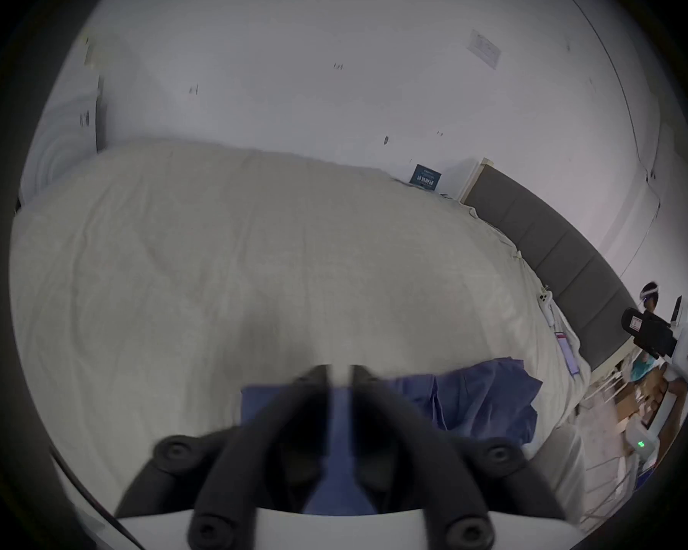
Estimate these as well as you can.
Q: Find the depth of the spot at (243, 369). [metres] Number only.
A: 0.205
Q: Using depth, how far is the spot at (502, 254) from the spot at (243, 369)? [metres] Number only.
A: 0.895
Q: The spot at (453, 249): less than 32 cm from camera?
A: no
